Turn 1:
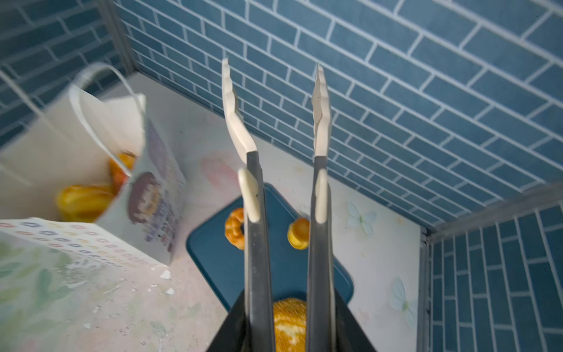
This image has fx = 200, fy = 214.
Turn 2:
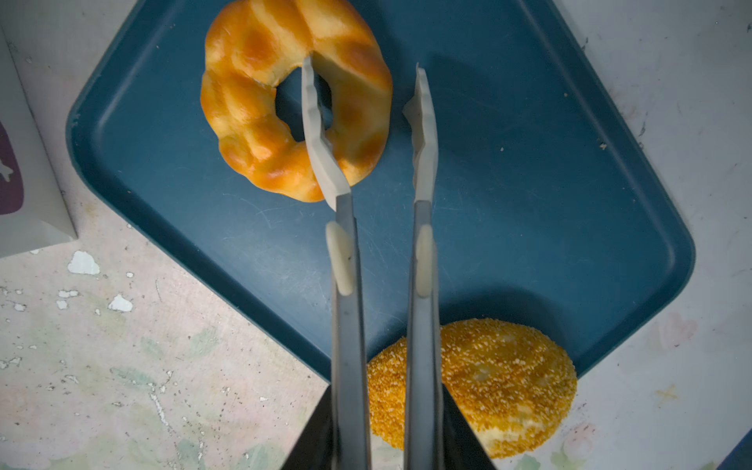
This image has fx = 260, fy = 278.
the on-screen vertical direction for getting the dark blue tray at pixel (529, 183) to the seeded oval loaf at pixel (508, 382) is down
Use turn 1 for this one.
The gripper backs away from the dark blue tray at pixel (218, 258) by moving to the right.
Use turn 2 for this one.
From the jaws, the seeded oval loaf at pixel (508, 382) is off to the right as seen in the photo.
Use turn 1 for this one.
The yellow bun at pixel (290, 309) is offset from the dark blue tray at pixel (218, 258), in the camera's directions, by 0.175 meters to the right, 0.080 meters down and 0.061 meters back.
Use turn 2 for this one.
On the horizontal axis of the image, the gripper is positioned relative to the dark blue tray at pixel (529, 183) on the left.
